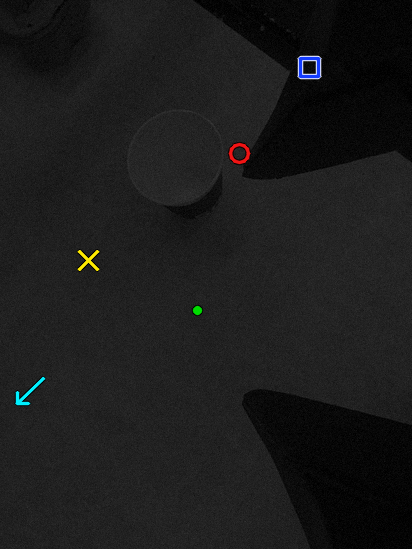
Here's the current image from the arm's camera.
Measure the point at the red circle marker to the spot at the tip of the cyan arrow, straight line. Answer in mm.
about 405mm
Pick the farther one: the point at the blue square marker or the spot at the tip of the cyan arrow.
the spot at the tip of the cyan arrow
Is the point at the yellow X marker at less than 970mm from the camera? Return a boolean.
true
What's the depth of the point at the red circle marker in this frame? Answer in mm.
about 437mm
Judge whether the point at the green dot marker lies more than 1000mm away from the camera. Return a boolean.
false
